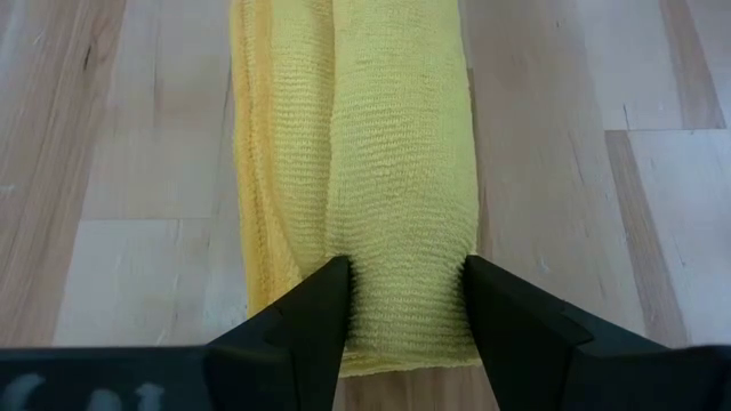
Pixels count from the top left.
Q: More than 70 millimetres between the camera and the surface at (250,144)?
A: yes
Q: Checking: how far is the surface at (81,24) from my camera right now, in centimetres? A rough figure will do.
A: 14 centimetres, roughly.
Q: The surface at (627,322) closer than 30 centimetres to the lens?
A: yes
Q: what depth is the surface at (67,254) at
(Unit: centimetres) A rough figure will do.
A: 12 centimetres.
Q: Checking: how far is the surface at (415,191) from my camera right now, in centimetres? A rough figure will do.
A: I'd estimate 10 centimetres.
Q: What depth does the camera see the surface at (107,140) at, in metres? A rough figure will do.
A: That's 0.13 metres.
